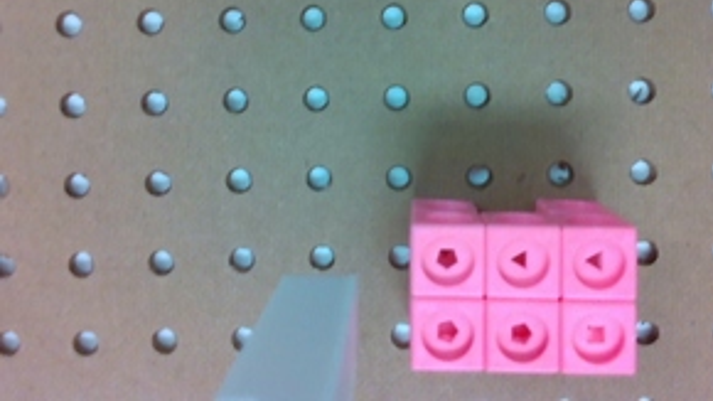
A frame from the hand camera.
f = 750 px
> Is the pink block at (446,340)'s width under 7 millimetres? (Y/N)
N.
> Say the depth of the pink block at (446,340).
I'd say 7.8 inches.
